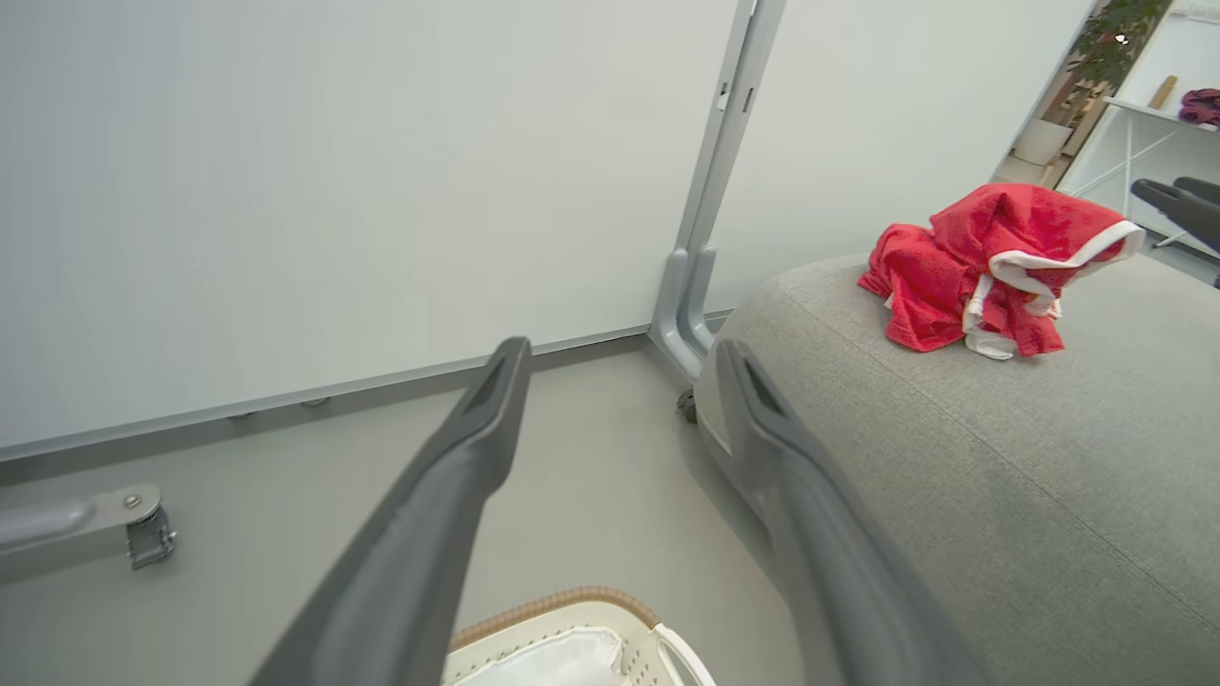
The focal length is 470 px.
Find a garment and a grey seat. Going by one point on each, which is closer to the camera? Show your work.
Garment: at (967, 277), depth ≈ 43.8 cm
Grey seat: at (1031, 465), depth ≈ 36.8 cm
Compare the depths: 36.8 < 43.8
Answer: grey seat
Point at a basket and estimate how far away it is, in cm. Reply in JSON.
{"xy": [595, 606], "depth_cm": 40.7}
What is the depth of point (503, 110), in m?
0.541
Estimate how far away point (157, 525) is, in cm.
46.6
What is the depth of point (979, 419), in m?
0.401
